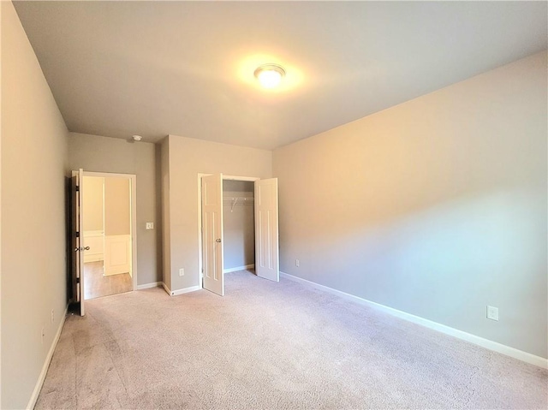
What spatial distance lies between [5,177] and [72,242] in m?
2.78

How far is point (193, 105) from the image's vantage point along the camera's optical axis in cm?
297

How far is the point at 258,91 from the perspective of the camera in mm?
2635

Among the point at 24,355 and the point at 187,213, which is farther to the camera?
the point at 187,213

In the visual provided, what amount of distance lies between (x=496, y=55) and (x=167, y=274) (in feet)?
16.0

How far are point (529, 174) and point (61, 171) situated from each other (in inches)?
198

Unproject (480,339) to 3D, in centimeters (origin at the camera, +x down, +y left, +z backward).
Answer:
(131, -202, -244)

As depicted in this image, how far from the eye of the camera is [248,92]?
2.65 metres

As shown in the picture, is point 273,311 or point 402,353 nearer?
point 402,353

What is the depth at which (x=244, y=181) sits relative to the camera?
18.6ft

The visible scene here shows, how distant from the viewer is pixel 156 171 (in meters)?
4.52

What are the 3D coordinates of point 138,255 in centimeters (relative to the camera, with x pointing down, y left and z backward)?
(87, 235, -431)

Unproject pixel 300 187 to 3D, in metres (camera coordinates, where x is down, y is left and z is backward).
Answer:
(-0.33, -0.48, -4.54)

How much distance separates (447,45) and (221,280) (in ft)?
12.5

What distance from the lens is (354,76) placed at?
93.2 inches

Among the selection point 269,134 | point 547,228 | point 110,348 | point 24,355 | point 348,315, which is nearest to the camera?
point 24,355

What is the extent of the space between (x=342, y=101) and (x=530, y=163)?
5.96ft

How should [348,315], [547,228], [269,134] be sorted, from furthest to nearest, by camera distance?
[269,134] > [348,315] > [547,228]

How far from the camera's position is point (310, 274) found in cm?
434

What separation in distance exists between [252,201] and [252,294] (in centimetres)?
239

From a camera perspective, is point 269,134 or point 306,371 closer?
point 306,371

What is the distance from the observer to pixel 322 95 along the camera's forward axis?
2.76 metres

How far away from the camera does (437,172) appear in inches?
107
